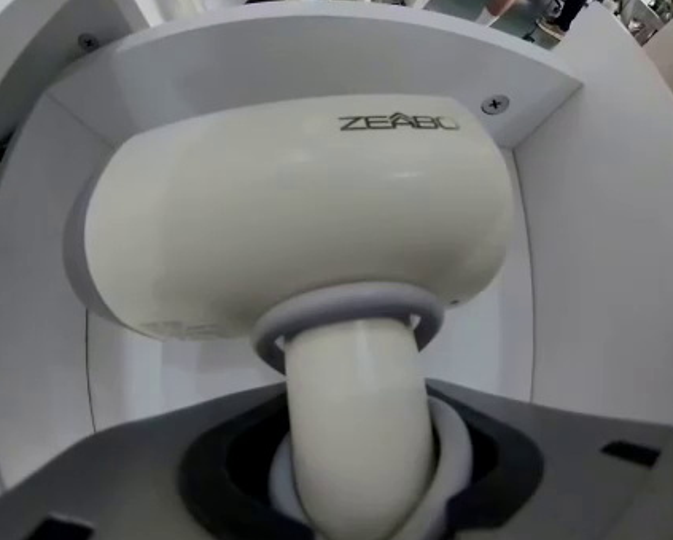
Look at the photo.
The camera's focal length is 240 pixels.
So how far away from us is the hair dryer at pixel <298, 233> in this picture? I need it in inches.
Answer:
2.4
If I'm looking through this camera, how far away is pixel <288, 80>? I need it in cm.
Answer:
9.7
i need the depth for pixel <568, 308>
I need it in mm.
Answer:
90
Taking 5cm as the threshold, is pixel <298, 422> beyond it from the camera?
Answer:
Yep.
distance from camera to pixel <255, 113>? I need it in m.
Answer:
0.063
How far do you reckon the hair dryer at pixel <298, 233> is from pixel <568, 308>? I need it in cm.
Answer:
13.3
